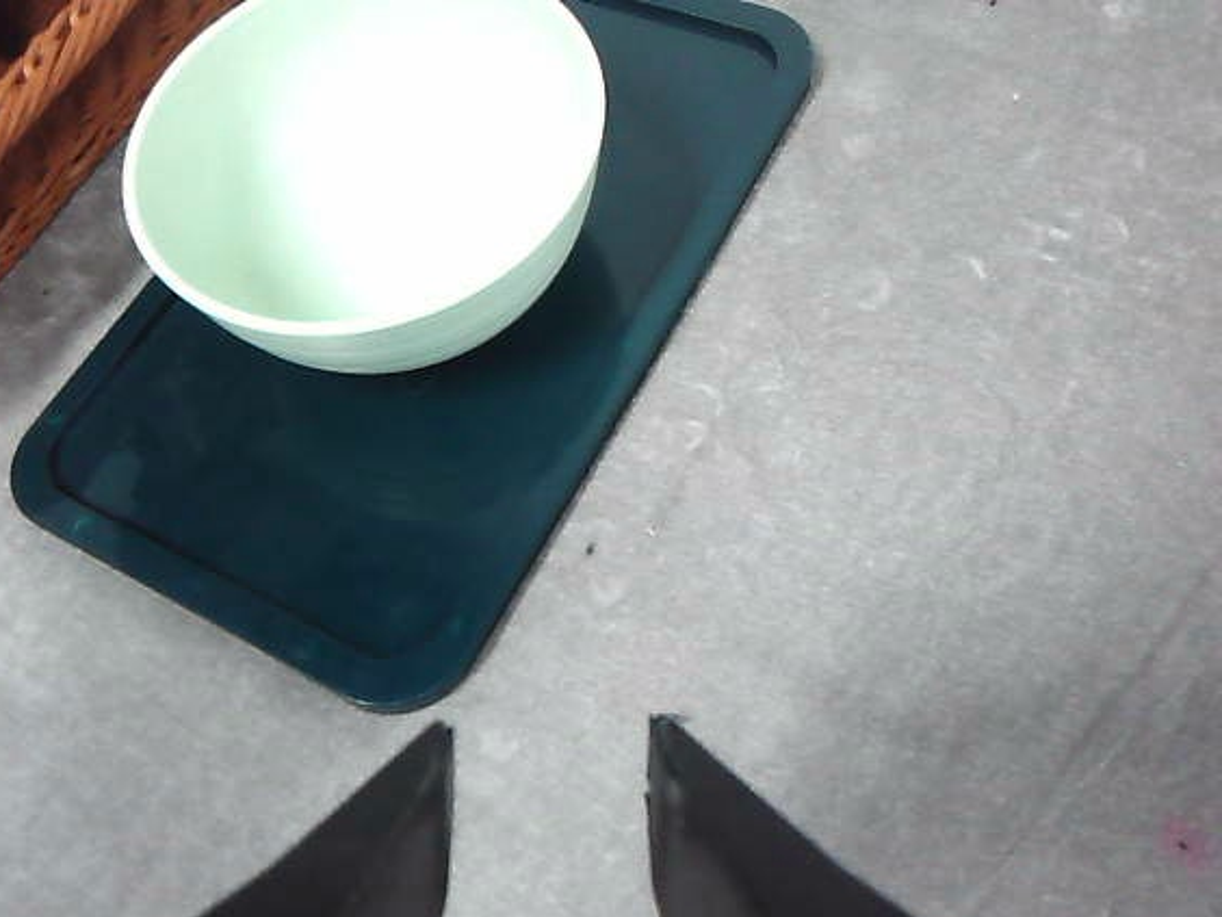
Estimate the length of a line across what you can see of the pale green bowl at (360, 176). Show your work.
Actual span ≈ 12.9 cm
Edge pixels: (122, 187), (592, 187)
Span in the image = 592 − 122 = 470 px
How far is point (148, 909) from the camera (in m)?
0.252
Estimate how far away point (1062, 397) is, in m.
0.276
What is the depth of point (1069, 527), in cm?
26.1
